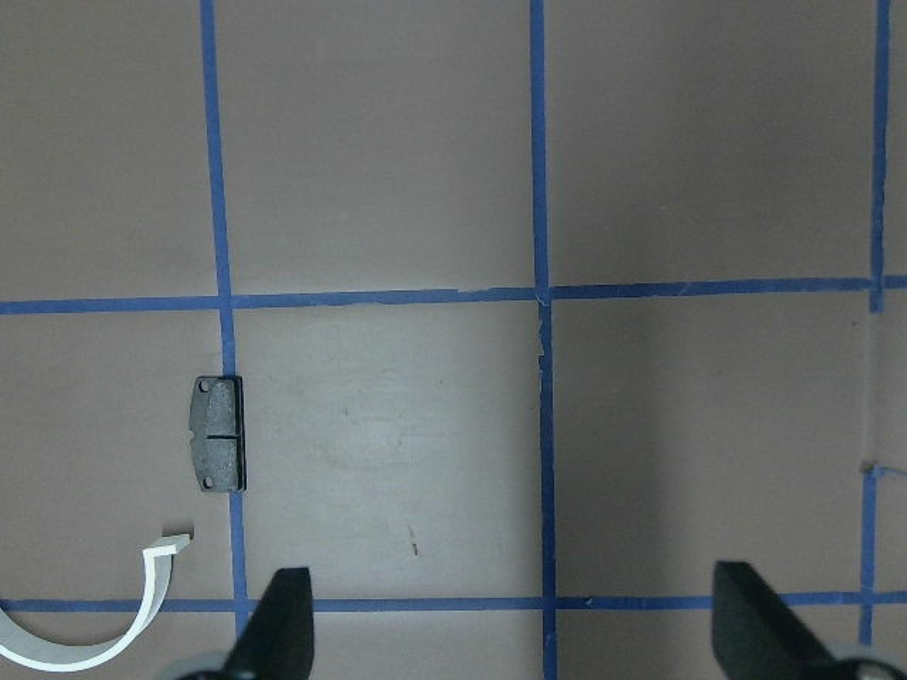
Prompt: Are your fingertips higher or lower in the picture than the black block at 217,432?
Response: Lower

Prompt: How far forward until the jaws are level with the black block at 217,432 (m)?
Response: About 0.334 m

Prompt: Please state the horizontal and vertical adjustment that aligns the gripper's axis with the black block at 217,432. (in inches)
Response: 7.8 in to the left, then 1.9 in down

